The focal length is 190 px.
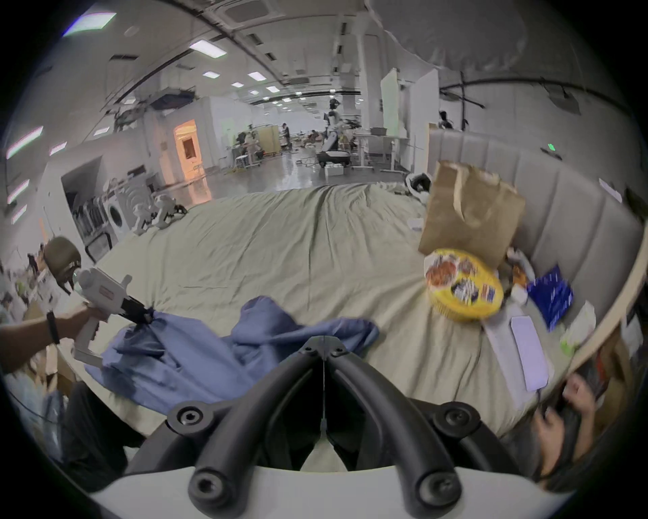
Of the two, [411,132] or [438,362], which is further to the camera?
[411,132]

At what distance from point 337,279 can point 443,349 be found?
0.261m

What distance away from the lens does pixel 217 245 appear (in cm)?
57.7

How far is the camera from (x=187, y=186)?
4572 mm

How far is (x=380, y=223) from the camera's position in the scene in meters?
0.623

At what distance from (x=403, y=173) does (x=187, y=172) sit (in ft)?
23.659

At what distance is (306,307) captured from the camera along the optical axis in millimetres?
366

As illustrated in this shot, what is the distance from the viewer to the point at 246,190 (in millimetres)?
3188

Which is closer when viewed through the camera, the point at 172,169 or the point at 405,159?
the point at 405,159

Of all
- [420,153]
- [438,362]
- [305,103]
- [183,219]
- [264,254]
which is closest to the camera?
[438,362]

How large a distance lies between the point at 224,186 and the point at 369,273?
4410 mm

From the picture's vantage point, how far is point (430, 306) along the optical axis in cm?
34.3

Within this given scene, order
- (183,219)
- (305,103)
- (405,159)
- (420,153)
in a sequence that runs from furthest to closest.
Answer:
1. (305,103)
2. (405,159)
3. (420,153)
4. (183,219)

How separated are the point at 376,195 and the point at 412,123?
309.3 cm

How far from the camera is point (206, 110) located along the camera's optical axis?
4.493 meters

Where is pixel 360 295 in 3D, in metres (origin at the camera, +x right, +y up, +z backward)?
(0.075, -0.072, -0.384)

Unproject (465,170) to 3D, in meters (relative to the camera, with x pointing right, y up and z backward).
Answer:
(0.283, 0.179, -0.287)

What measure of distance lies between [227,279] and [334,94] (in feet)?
24.997

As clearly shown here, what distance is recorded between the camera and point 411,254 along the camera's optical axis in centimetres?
48.1

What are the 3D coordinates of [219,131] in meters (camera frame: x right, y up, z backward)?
(-3.684, 4.533, -5.132)

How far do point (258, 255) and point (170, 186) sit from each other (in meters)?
7.624

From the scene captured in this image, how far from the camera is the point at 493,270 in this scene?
0.346 m
